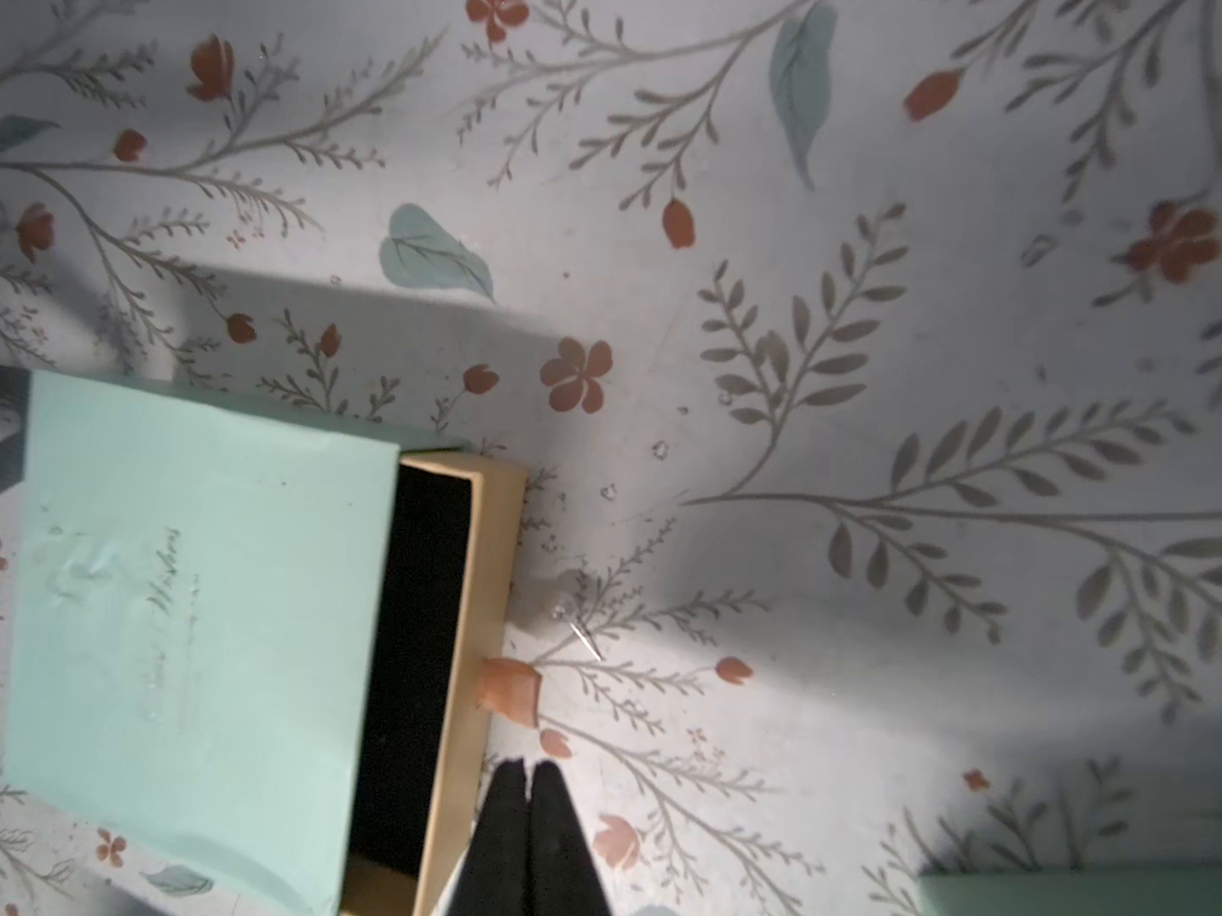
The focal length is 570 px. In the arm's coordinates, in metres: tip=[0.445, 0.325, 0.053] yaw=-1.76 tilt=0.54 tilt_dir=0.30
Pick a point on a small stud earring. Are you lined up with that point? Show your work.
Small stud earring: at (576, 625)
Where the gripper would land: (582, 703)
Gap right in the image ≈ -0.002 m
Gap up in the image ≈ 0.017 m
Image right, in the arm's axes = (cos(yaw), sin(yaw)) = (cos(-1.76), sin(-1.76)) = (-0.188, -0.982)
Image up, in the arm's axes = (-sin(yaw), cos(yaw)) = (0.982, -0.188)
Move = gap right * image right + gap up * image up = -0.002 * (-0.188, -0.982) + 0.017 * (0.982, -0.188) = (0.017, -0.001) m
Goal = tip + move = (0.445, 0.325) + (0.017, -0.001) = (0.462, 0.324) m
Length of the move = sqrt(0.017^2 + (-0.001)^2) = 0.017 m
Lined up (within 0.02 m)? 0.017 < 0.02, so yes
